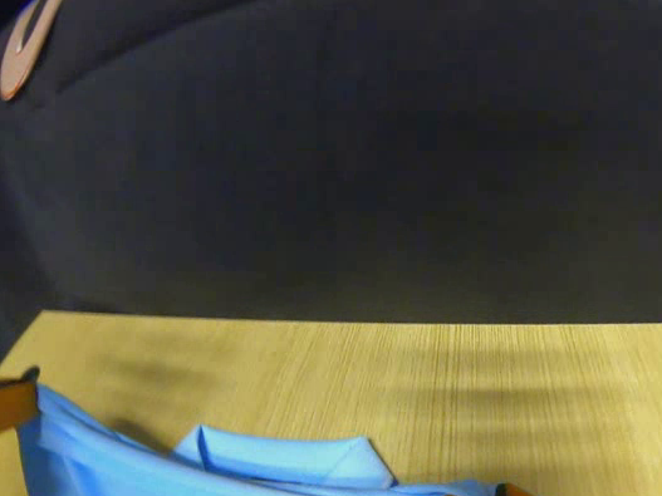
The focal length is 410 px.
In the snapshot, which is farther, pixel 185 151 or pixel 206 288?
pixel 206 288

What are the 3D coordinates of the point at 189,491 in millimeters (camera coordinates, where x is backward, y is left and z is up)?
(-206, 109, -162)

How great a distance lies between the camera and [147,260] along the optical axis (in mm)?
365

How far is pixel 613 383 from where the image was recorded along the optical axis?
0.712 ft

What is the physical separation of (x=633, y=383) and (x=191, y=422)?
0.34 meters

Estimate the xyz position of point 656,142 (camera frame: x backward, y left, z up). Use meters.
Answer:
(-0.169, -0.174, 0.080)

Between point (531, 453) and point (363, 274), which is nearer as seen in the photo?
point (531, 453)

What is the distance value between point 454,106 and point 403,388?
21.4 centimetres

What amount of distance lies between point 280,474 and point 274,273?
0.564 feet

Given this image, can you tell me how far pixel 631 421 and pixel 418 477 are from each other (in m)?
0.15

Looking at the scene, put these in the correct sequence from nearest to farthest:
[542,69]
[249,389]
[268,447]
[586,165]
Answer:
[542,69] < [586,165] < [268,447] < [249,389]

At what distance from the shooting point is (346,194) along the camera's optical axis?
0.859 feet

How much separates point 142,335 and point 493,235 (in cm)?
37.3

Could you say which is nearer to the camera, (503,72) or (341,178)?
(503,72)

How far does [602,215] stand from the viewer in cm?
21.2

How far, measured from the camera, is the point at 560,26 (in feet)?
0.50

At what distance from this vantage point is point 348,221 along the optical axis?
27.5 cm

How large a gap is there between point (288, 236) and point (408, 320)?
0.413 ft

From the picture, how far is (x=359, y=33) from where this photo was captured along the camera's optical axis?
0.631 ft

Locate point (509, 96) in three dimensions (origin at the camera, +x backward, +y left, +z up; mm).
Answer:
(-188, -86, 96)

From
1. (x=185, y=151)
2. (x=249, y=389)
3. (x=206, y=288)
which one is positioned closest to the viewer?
(x=185, y=151)

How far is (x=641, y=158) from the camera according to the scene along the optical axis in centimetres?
17.9

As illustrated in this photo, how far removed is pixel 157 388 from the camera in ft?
1.08
